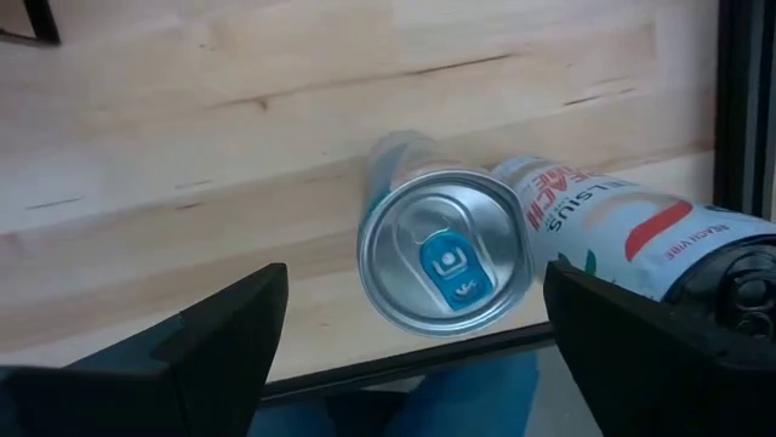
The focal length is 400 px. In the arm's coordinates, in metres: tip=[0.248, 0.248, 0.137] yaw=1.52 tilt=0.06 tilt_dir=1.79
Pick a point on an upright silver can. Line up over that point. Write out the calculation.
Upright silver can: at (448, 248)
Where the gripper would land: (419, 268)
Error right in the picture ≈ 0.009 m
Error up in the picture ≈ 0.006 m
Picture right, in the arm's axes = (cos(yaw), sin(yaw)) = (cos(1.52), sin(1.52)) = (0.051, 0.999)
Picture up, in the arm's axes = (-sin(yaw), cos(yaw)) = (-0.999, 0.051)
Move = error right × picture right + error up × picture up = 0.009 × (0.051, 0.999) + 0.006 × (-0.999, 0.051) = (-0.006, 0.009) m
Target = tip + move = (0.248, 0.248) + (-0.006, 0.009) = (0.242, 0.257) m
Length of the move = √((-0.006)² + 0.009²) = 0.011 m
Lined up to begin with (within 0.02 m)? 0.011 < 0.02, so yes
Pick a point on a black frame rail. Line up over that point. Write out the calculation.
Black frame rail: at (740, 98)
Where the gripper would land: (419, 268)
Error right in the picture ≈ 0.207 m
Error up in the picture ≈ 0.044 m
Picture right, in the arm's axes = (cos(yaw), sin(yaw)) = (cos(1.52), sin(1.52)) = (0.051, 0.999)
Picture up, in the arm's axes = (-sin(yaw), cos(yaw)) = (-0.999, 0.051)
Move = error right × picture right + error up × picture up = 0.207 × (0.051, 0.999) + 0.044 × (-0.999, 0.051) = (-0.033, 0.209) m
Target = tip + move = (0.248, 0.248) + (-0.033, 0.209) = (0.215, 0.457) m
Length of the move = √((-0.033)² + 0.209²) = 0.212 m
Lined up to begin with (within 0.02 m)? 0.212 ≥ 0.02, so no
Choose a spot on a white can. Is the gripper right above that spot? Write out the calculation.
White can: at (606, 225)
Where the gripper would land: (419, 268)
Error right in the picture ≈ 0.069 m
Error up in the picture ≈ 0.006 m
Picture right, in the arm's axes = (cos(yaw), sin(yaw)) = (cos(1.52), sin(1.52)) = (0.051, 0.999)
Picture up, in the arm's axes = (-sin(yaw), cos(yaw)) = (-0.999, 0.051)
Move = error right × picture right + error up × picture up = 0.069 × (0.051, 0.999) + 0.006 × (-0.999, 0.051) = (-0.002, 0.069) m
Target = tip + move = (0.248, 0.248) + (-0.002, 0.069) = (0.246, 0.317) m
Length of the move = √((-0.002)² + 0.069²) = 0.069 m
Lined up (within 0.02 m)? 0.069 ≥ 0.02, so no
